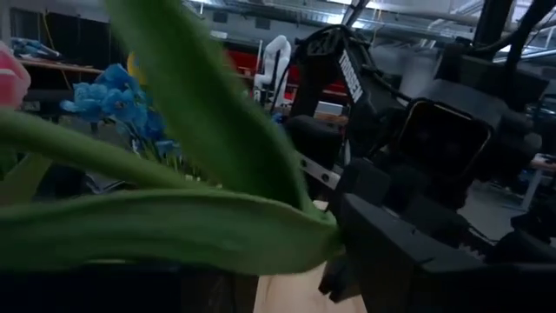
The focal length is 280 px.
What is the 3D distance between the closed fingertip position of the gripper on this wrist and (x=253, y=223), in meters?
0.037

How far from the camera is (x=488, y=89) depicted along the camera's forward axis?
0.642 feet

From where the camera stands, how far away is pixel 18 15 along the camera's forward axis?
3.976 meters

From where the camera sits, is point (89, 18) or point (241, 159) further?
point (89, 18)

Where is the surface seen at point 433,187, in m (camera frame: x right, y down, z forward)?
(0.100, 0.018, 0.182)

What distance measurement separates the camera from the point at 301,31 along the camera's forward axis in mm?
4738

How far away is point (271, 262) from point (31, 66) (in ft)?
13.215

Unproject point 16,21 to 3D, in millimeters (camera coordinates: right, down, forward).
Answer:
(-3714, -1943, 3950)

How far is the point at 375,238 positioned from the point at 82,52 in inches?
215.96

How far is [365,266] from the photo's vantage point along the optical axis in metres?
0.084

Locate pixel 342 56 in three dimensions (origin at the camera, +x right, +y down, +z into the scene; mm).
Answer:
(90, -147, 402)

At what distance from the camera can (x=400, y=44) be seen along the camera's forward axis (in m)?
4.675

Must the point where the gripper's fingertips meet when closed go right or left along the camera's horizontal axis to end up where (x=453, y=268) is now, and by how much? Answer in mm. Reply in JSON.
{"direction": "right", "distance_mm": 24}

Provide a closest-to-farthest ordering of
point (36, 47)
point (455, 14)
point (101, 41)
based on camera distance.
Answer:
point (36, 47) < point (455, 14) < point (101, 41)

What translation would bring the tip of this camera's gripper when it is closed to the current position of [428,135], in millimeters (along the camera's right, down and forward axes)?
(87, -35, 74)

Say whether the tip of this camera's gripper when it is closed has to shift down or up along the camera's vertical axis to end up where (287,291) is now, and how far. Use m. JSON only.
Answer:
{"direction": "down", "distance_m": 0.190}

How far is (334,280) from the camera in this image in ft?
0.450

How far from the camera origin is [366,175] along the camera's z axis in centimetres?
17.8

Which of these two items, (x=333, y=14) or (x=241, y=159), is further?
(x=333, y=14)

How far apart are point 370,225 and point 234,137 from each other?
51 mm

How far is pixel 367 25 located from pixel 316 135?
492.9cm

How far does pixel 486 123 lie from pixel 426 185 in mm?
50

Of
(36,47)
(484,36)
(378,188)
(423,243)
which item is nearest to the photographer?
(423,243)

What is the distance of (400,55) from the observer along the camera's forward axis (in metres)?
4.703

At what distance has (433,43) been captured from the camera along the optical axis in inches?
177.27

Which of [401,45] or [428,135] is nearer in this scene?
[428,135]

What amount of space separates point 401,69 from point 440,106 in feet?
17.024
